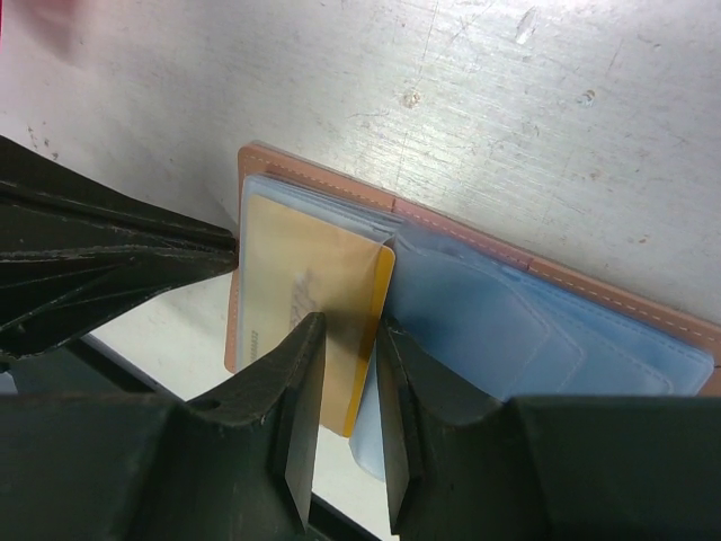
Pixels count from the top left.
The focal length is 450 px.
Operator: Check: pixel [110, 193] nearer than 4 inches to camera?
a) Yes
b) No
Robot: b
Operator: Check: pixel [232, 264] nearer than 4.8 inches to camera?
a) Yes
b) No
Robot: b
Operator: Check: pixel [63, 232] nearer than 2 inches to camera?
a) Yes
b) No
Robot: b
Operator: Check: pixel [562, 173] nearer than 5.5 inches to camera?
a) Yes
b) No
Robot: a
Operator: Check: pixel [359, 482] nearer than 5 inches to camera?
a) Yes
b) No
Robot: b
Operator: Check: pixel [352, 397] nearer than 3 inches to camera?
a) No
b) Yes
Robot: a
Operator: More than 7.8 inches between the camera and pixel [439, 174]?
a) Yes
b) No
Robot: b
